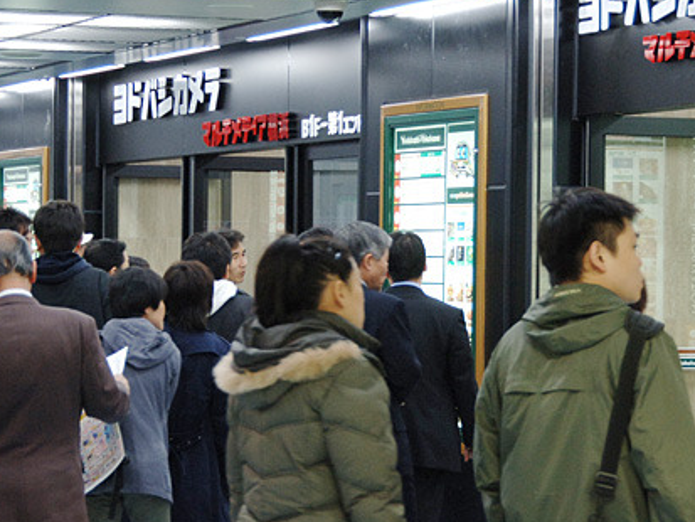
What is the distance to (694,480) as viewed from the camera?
3.89m

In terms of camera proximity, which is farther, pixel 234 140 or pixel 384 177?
pixel 234 140

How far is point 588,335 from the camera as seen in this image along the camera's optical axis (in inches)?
157

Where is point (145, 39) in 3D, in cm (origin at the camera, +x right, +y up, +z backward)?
(-124, 136, -1156)

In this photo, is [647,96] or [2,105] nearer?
[647,96]

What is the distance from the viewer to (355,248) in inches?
286

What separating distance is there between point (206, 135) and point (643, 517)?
27.8ft

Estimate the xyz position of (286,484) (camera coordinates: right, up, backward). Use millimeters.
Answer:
(-129, -476, -4000)

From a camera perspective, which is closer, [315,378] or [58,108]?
[315,378]

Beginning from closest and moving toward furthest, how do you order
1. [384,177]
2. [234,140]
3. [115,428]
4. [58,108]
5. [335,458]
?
[335,458], [115,428], [384,177], [234,140], [58,108]

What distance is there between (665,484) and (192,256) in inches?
176

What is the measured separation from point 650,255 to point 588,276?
476 cm

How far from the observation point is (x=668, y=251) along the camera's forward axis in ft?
28.7

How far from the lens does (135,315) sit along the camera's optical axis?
694 cm

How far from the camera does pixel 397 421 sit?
22.9 ft

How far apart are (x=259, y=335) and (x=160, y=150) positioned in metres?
8.83

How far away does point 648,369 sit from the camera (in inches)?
155

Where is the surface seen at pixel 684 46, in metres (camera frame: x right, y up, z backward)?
(1.36, 0.87, -7.64)

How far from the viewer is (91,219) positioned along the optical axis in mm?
13731

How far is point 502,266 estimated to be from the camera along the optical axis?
8.75 metres

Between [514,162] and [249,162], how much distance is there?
13.0 feet

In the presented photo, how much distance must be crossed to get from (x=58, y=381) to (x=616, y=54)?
11.7ft

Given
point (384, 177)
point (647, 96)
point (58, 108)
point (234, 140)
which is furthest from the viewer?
point (58, 108)
